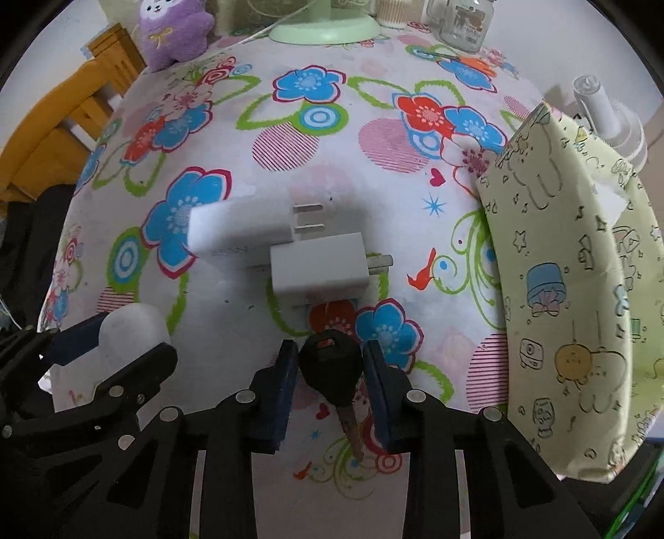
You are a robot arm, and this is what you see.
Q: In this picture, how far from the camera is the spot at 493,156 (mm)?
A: 180mm
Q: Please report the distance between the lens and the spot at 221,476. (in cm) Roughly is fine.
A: 4cm
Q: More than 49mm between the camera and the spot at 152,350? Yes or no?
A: yes
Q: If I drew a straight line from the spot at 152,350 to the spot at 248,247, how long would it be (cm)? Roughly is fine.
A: 7cm
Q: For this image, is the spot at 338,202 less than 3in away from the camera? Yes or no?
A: no
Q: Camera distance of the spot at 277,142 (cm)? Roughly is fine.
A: 18cm
